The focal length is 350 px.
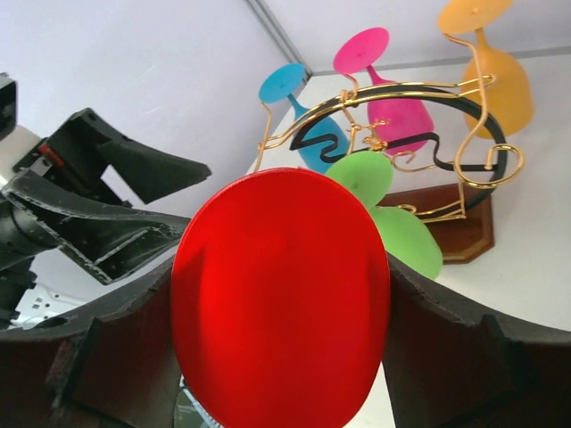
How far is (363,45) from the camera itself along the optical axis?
0.427 m

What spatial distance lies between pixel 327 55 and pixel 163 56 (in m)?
0.433

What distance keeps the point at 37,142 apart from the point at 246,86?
2.458ft

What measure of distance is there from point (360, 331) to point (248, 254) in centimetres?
3.9

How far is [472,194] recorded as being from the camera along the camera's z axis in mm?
513

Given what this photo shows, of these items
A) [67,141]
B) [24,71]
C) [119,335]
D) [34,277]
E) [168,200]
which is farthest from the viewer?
[168,200]

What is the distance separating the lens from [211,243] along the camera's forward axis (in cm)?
10.4

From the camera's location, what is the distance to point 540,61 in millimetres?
603

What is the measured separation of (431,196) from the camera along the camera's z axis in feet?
1.877

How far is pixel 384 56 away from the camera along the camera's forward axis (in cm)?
84.5

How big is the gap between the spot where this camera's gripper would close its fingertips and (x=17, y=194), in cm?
18.1

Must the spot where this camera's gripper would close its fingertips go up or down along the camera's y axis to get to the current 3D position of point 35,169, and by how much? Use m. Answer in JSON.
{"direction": "up", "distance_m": 0.049}

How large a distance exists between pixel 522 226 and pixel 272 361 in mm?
502

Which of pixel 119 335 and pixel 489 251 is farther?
pixel 489 251

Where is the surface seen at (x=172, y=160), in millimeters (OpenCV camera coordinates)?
(-106, -49, 320)

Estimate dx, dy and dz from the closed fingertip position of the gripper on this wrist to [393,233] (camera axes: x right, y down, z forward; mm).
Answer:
(110, 3, 208)

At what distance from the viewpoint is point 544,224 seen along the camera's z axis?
463mm

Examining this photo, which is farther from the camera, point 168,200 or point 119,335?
point 168,200

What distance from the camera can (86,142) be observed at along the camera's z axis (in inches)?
11.91

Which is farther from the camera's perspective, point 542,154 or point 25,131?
point 542,154

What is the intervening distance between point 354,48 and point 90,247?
0.372m

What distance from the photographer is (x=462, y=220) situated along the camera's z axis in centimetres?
51.5

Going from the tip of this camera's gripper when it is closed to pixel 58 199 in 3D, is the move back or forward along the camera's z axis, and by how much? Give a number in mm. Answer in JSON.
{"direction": "forward", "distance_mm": 81}

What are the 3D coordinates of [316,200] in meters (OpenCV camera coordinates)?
(0.008, -0.004, 0.104)

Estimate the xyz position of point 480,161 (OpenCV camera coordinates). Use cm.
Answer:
(31.4, -8.5, 56.5)

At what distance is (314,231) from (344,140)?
0.364m

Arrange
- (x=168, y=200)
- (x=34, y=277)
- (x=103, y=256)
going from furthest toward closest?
(x=168, y=200)
(x=34, y=277)
(x=103, y=256)
